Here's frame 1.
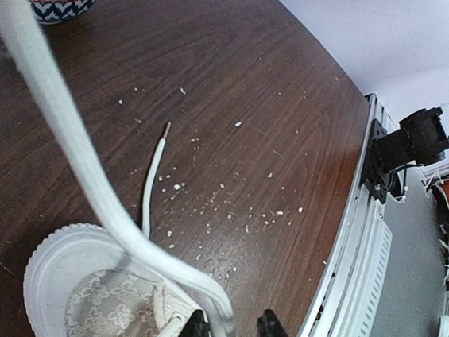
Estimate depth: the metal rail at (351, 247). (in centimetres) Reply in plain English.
Measured from the camera, the metal rail at (351, 247) is 31.5 cm away.
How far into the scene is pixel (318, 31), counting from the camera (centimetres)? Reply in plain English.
In camera coordinates, pixel (318, 31) has a depth of 51.3 cm.
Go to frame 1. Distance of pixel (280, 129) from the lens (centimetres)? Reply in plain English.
From where the picture was taken, pixel (280, 129) is about 32.0 cm away.
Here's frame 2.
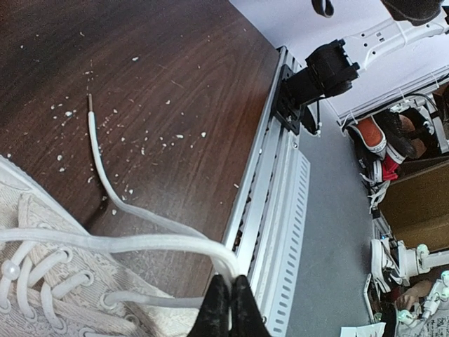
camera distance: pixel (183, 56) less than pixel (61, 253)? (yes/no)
no
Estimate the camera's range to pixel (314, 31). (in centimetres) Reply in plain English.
The camera sees pixel (314, 31) at a depth of 51.1 cm.
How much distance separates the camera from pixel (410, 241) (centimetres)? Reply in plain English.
The z-distance from the camera to pixel (410, 241) is 187.1 cm.
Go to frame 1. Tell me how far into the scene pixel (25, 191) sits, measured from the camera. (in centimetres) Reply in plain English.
Seen from the camera, pixel (25, 191) lies at a depth of 15.5 cm.
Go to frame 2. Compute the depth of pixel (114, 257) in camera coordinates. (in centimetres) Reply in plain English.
The z-distance from the camera to pixel (114, 257) is 14.3 cm.
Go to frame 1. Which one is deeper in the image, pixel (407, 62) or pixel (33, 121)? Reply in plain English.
Between pixel (33, 121) and pixel (407, 62), the more distant from the lens is pixel (407, 62).
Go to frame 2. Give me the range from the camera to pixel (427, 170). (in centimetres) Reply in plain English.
The distance from the camera to pixel (427, 170) comes out to 215.8 cm.
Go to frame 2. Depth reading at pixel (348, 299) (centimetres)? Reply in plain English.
In camera coordinates, pixel (348, 299) has a depth of 37.7 cm.
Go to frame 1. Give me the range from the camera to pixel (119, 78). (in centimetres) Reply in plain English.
Measured from the camera, pixel (119, 78) is 22.8 cm away.
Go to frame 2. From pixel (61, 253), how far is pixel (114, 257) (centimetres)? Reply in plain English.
The real-world distance between pixel (61, 253) and pixel (114, 257) is approximately 4.6 cm.
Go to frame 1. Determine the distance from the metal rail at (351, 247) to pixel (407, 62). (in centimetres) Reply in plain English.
Taking depth into account, the metal rail at (351, 247) and pixel (407, 62) are 45.8 cm apart.
